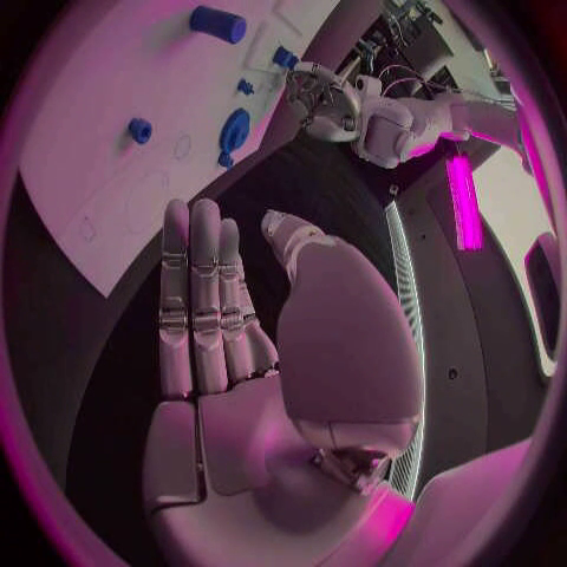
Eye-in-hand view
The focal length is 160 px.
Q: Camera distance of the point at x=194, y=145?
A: The camera is 14.8 cm from the point at x=194, y=145.
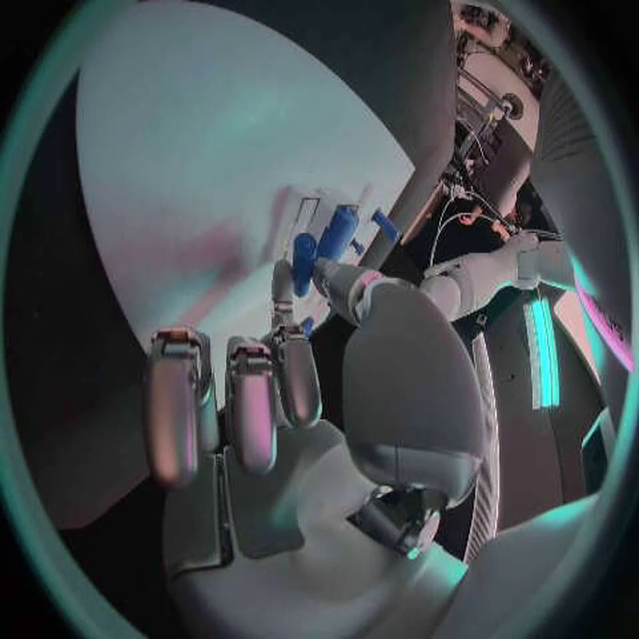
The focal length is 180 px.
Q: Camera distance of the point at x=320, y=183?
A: The camera is 12.6 cm from the point at x=320, y=183.
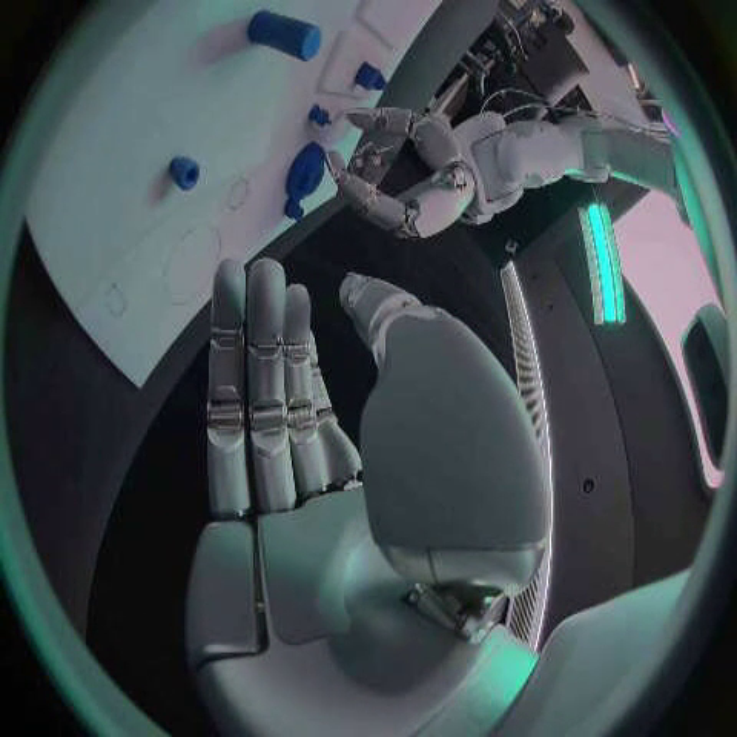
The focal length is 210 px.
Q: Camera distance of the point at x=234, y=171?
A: The camera is 11.2 cm from the point at x=234, y=171.
